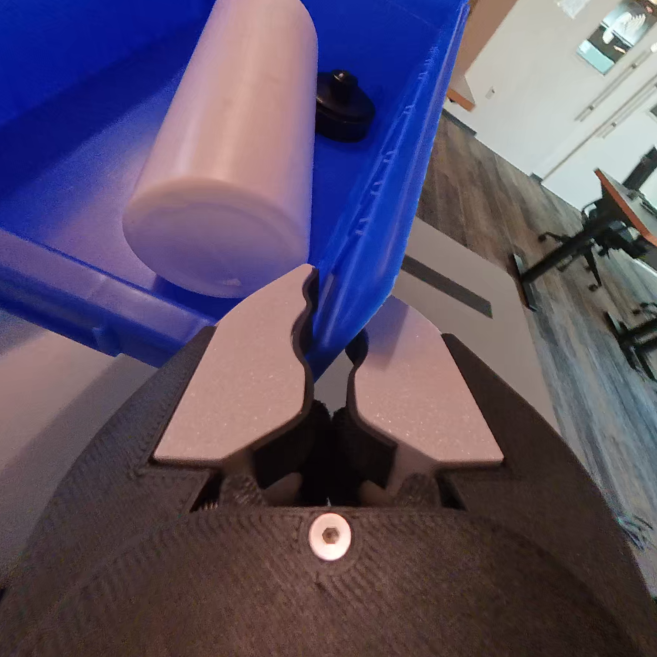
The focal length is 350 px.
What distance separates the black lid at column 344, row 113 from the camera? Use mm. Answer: 229
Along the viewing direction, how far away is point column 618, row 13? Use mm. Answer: 3093
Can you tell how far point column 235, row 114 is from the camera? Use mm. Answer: 131
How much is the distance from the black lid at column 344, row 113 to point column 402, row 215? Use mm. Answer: 173
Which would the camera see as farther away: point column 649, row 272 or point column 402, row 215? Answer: point column 649, row 272
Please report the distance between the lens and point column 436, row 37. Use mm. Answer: 235
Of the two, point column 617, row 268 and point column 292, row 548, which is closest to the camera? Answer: point column 292, row 548
